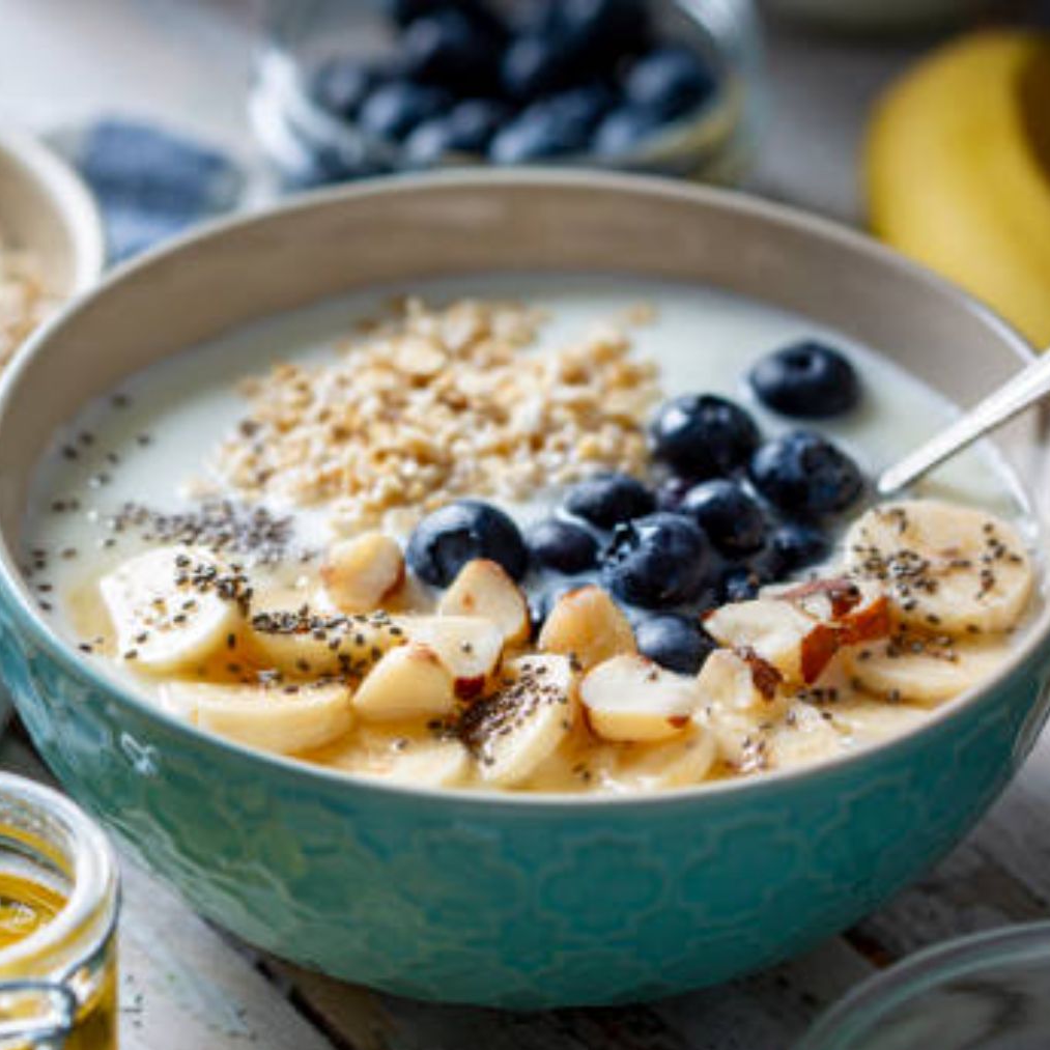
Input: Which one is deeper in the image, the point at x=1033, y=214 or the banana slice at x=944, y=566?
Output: The point at x=1033, y=214
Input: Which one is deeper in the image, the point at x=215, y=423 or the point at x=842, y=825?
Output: The point at x=215, y=423
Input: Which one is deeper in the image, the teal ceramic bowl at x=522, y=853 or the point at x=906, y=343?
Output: The point at x=906, y=343
